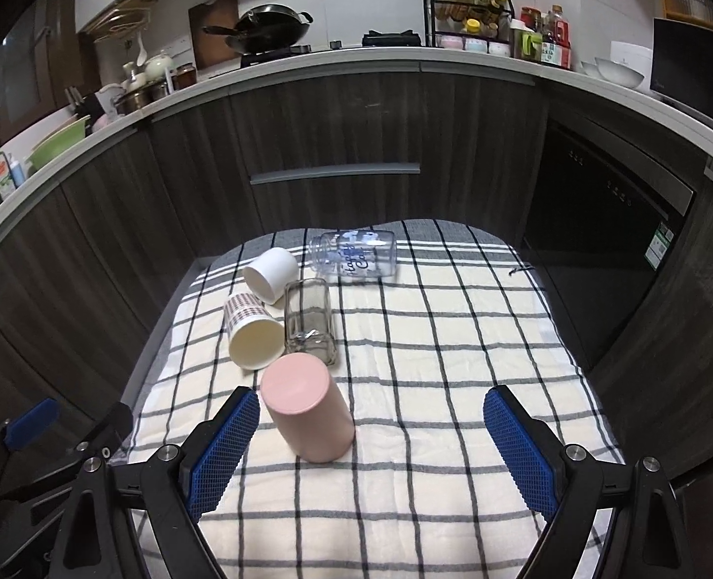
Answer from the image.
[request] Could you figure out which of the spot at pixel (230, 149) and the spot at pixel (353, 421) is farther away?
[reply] The spot at pixel (230, 149)
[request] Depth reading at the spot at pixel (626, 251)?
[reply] 0.443 m
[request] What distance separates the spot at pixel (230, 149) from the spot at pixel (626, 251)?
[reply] 1.179 m
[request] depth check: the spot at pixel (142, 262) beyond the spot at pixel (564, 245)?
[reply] Yes
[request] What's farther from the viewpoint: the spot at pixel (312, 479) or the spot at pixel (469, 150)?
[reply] The spot at pixel (469, 150)
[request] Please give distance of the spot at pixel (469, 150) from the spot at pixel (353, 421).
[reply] 0.898 m
